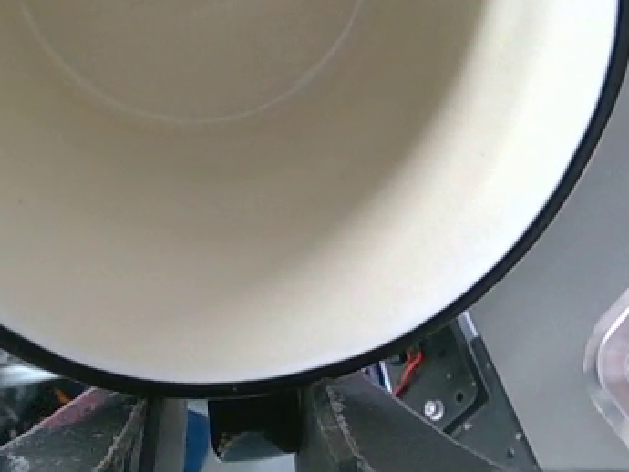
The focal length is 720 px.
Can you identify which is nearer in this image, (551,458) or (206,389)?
(206,389)

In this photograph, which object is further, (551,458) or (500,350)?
(500,350)

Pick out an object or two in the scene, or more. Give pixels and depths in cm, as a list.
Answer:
- black handle (263,427): 12.1 cm

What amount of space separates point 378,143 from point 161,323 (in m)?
0.049

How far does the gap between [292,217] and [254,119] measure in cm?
2.2

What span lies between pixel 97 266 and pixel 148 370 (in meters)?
0.020

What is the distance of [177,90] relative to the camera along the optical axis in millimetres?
133

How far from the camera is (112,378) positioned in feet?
0.327

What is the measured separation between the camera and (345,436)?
0.279 feet

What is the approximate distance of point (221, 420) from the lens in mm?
120

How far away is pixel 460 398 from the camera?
48.3 centimetres

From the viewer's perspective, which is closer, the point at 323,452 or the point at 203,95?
the point at 323,452

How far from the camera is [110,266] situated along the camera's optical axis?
11.3 centimetres

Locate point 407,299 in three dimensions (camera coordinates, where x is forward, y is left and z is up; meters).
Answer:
(0.113, -0.014, -0.010)

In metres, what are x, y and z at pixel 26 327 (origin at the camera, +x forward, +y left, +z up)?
(0.096, 0.040, -0.013)

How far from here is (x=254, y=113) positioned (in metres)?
0.135

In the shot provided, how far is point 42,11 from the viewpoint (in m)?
0.118

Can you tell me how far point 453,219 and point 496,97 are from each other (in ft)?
0.067
